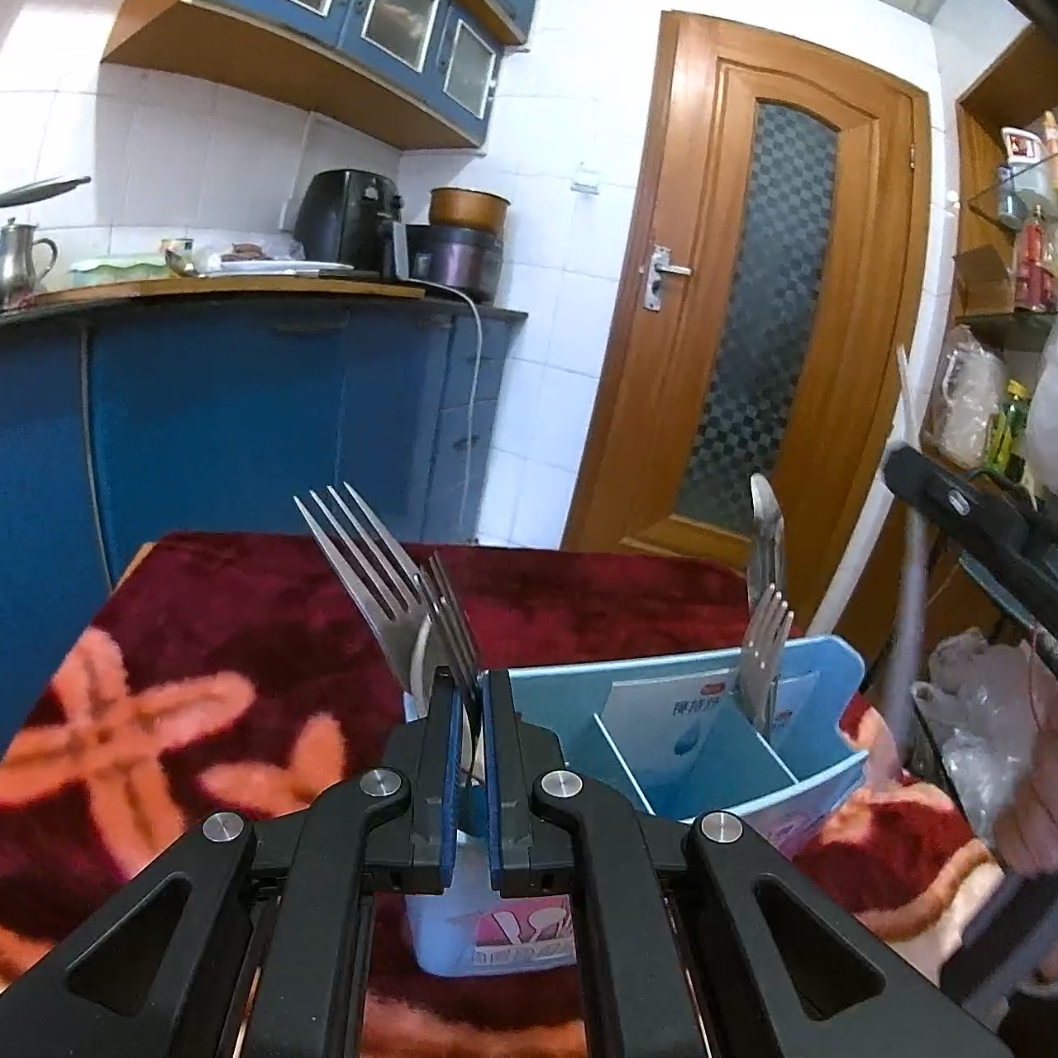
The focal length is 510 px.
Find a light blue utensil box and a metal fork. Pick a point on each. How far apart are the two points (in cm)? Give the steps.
Light blue utensil box: pixel (536, 932), depth ≈ 12.1 cm
Metal fork: pixel (384, 593), depth ≈ 12.4 cm
Difference across the image ≈ 11.1 cm
Depth difference = 12.4 - 12.1 = 0.3 cm
Total distance = √(difference across the image² + depth difference²) = √(11.1² + 0.3²) = 11.1 cm
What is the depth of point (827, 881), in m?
0.173
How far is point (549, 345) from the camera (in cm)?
140.3
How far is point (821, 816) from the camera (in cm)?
13.8
